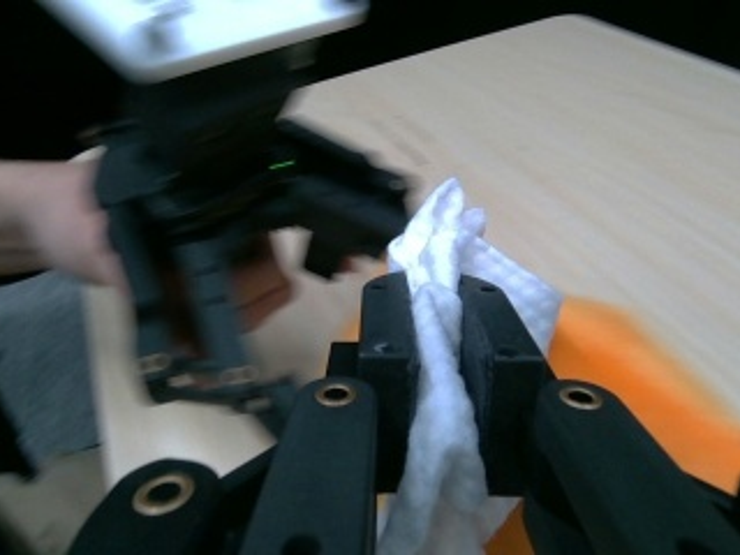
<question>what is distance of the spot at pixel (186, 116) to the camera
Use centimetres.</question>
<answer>13.9 centimetres.</answer>
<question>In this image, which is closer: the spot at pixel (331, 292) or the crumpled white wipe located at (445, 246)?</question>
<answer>The crumpled white wipe located at (445, 246).</answer>
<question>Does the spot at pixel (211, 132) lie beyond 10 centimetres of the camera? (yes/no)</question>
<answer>Yes.</answer>
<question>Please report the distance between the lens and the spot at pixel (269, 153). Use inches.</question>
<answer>6.9 inches.</answer>
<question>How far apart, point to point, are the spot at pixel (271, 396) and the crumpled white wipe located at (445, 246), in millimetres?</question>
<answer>61 millimetres.</answer>
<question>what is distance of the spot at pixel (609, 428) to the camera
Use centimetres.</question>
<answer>5.9 centimetres.</answer>
